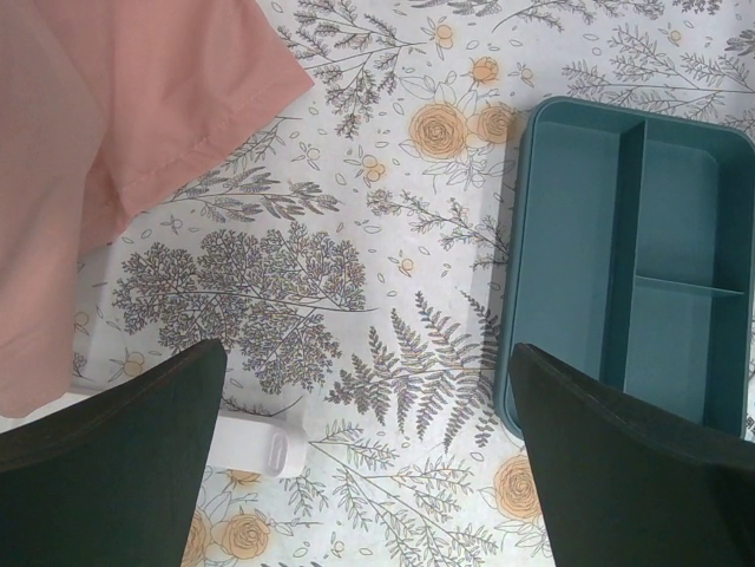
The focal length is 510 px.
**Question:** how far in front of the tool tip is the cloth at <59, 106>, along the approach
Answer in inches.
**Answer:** 4

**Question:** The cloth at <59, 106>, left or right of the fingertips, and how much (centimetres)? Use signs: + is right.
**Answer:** -13

